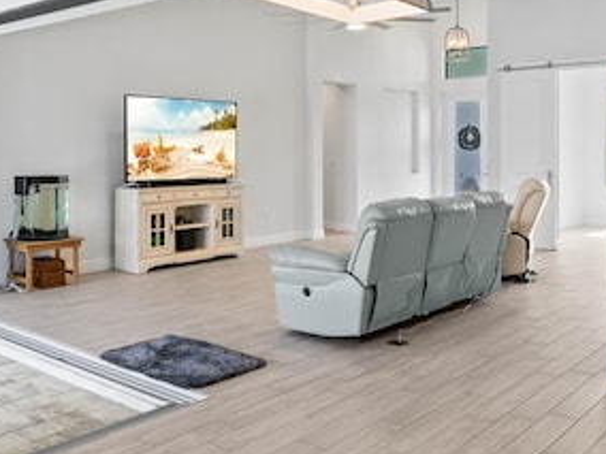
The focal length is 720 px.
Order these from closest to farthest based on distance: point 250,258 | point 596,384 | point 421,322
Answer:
point 596,384 → point 421,322 → point 250,258

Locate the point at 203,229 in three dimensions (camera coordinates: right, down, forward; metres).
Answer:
(-1.19, 0.01, 8.55)

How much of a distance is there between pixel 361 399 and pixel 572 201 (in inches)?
345

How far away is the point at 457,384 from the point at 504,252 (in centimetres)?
314

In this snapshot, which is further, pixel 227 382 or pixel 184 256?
pixel 184 256

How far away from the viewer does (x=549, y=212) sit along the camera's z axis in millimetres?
9262

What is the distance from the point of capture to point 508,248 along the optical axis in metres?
7.05

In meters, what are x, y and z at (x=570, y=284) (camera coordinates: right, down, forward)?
(2.59, 0.54, 7.06)

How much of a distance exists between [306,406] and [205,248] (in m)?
4.79

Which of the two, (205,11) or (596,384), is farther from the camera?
(205,11)

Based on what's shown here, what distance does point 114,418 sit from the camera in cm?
388

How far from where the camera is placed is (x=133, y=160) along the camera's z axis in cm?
776

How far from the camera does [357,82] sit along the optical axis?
10869 millimetres

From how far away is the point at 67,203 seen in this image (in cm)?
717

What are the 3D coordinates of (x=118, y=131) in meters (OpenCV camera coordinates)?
(-2.08, -1.09, 7.96)

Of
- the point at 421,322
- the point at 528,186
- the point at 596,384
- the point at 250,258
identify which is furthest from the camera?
the point at 250,258

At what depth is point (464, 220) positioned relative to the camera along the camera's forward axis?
5.43 meters

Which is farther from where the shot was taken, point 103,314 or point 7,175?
point 7,175

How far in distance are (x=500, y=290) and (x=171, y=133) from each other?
13.0 feet

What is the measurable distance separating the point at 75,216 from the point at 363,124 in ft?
16.5

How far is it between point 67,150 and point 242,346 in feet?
12.0

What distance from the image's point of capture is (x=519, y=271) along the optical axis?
712cm

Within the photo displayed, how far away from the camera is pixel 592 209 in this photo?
11937mm
